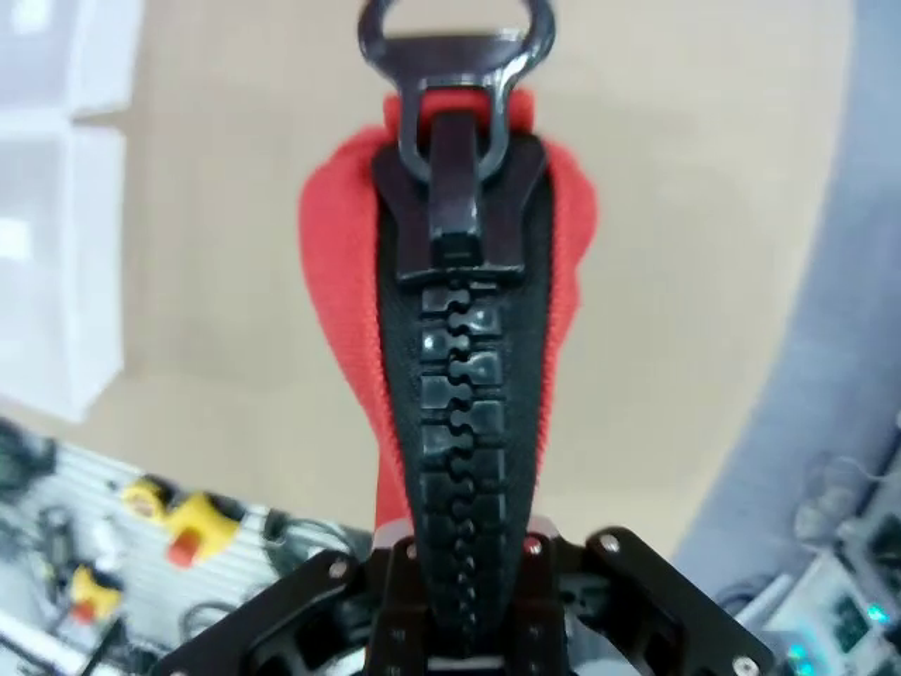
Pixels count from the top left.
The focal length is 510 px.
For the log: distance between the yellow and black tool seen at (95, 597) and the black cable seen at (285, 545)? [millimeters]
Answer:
about 425 millimeters
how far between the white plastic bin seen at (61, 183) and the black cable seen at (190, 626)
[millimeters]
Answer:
about 724 millimeters
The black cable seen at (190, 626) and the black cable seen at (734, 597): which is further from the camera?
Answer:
the black cable seen at (734, 597)
